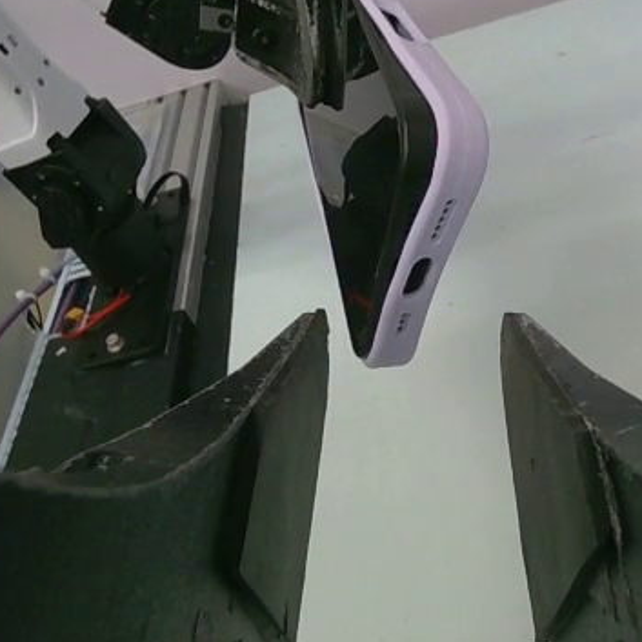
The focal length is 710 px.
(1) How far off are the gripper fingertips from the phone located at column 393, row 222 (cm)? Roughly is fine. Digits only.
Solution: 2
